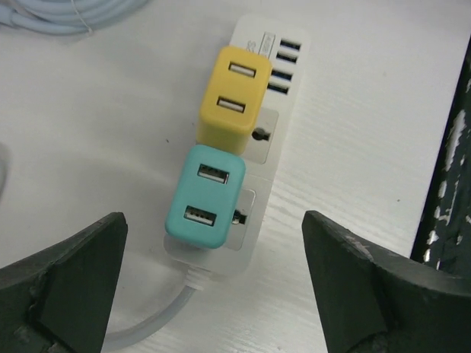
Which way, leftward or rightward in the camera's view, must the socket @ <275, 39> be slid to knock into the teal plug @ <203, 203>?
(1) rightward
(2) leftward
2

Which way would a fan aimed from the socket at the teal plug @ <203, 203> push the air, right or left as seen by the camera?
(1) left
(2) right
1

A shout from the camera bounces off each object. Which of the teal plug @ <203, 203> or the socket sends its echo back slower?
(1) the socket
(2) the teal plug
1

